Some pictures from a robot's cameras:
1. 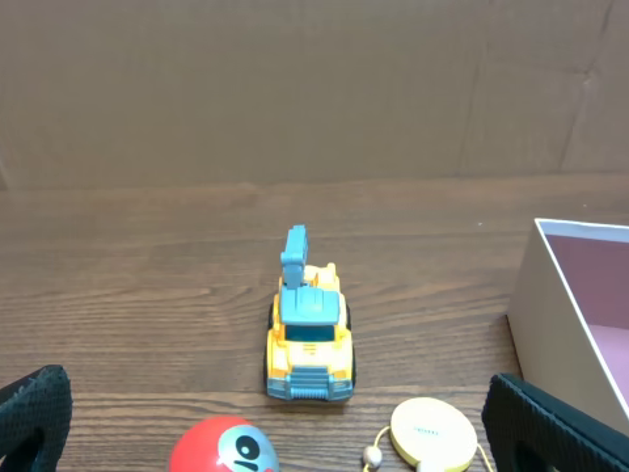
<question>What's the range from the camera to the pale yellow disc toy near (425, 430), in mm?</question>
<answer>266</answer>
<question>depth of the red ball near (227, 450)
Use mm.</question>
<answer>200</answer>
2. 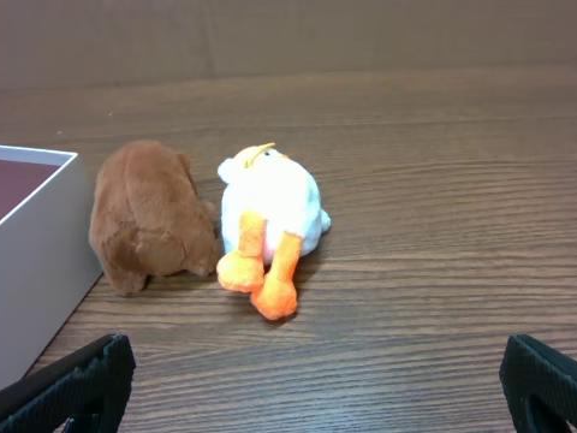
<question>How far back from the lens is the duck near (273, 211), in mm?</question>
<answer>267</answer>
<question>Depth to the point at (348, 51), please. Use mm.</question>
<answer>562</answer>
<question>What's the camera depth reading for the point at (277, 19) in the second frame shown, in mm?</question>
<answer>535</answer>
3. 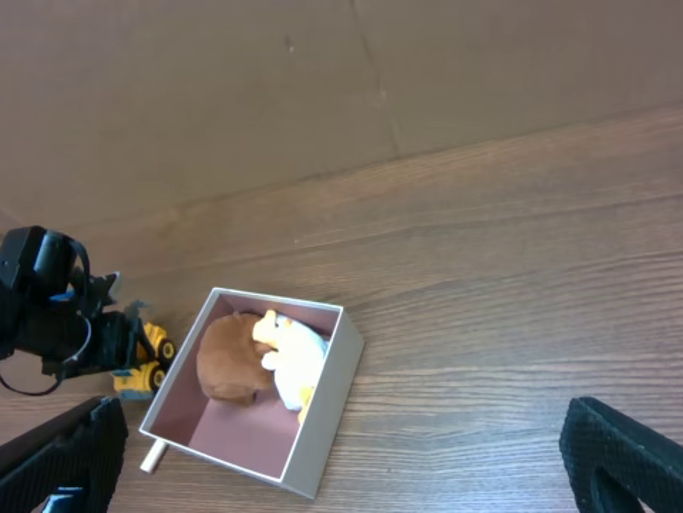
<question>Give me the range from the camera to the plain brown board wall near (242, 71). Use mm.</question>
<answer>659</answer>
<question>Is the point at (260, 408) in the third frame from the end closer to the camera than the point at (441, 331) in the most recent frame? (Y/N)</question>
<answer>Y.</answer>
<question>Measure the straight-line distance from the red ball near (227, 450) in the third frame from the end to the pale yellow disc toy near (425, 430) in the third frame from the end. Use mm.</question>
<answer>129</answer>
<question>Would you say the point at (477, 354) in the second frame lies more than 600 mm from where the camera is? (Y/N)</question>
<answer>N.</answer>
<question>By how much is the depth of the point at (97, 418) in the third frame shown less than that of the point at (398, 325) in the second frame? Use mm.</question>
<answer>172</answer>
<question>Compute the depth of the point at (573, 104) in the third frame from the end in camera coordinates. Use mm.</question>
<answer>586</answer>
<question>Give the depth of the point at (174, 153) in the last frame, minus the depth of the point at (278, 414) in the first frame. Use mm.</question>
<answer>508</answer>
